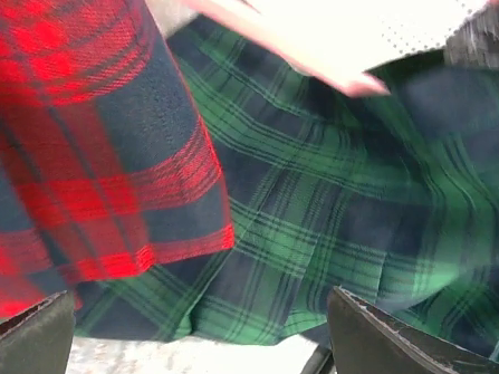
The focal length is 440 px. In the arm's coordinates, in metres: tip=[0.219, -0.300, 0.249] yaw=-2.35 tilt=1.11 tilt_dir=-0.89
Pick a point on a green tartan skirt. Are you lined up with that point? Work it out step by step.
Green tartan skirt: pixel (428, 229)
Going straight down, the gripper lands at: (142, 328)
Gap right in the picture ≈ 0.190 m
Gap up in the picture ≈ 0.065 m
Picture right, in the arm's axes = (cos(yaw), sin(yaw)) = (cos(-2.35), sin(-2.35)) = (-0.703, -0.711)
Picture up, in the arm's axes = (-sin(yaw), cos(yaw)) = (0.711, -0.703)
Move = gap right × picture right + gap up × picture up = 0.190 × (-0.703, -0.711) + 0.065 × (0.711, -0.703) = (-0.087, -0.181) m
Target = tip + move = (0.219, -0.300) + (-0.087, -0.181) = (0.132, -0.481) m
Length of the move = √((-0.087)² + (-0.181)²) = 0.201 m
Lined up (within 0.02 m)? 0.201 ≥ 0.02, so no
